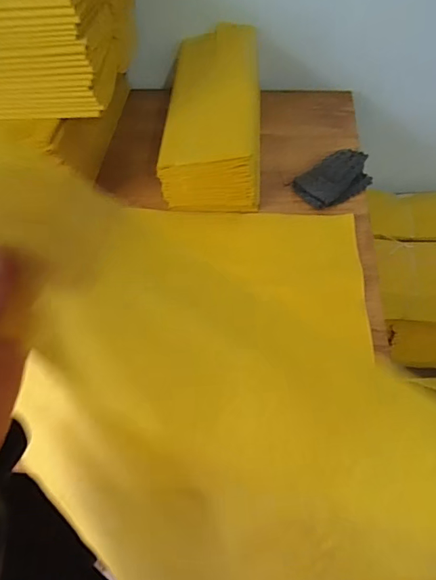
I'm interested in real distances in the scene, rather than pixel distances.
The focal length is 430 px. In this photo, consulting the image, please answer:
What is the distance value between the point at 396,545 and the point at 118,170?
59.9cm

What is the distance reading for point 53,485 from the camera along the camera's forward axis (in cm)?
41.0

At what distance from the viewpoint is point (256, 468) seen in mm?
490

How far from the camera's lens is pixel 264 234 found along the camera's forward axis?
570 mm

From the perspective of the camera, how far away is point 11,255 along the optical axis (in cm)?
10.4

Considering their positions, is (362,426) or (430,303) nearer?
(362,426)

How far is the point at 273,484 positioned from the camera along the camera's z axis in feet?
1.60

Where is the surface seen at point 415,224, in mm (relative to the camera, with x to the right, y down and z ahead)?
(388, -129, 840)

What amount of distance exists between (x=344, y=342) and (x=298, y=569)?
25.0 centimetres

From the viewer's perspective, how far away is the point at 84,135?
1.917ft

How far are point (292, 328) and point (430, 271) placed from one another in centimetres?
38.2

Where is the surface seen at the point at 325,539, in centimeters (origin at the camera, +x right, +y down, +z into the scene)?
(11.7, 27.0, 46.3)

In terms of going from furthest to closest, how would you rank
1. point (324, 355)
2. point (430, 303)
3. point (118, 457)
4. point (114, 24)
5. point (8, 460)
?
point (430, 303), point (114, 24), point (324, 355), point (118, 457), point (8, 460)

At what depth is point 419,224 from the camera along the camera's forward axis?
84.9 centimetres

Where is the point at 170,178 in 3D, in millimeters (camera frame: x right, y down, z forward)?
(-62, -147, 562)

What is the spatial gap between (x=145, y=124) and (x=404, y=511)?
67.3cm

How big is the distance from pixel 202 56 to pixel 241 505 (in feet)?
2.07

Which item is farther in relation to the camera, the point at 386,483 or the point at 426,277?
the point at 426,277

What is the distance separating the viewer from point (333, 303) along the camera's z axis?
0.52m

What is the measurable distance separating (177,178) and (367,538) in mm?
475

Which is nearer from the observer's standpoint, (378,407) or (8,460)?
(8,460)

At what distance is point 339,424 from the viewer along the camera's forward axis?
0.49 m

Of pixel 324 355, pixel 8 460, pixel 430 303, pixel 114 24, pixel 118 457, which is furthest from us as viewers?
pixel 430 303
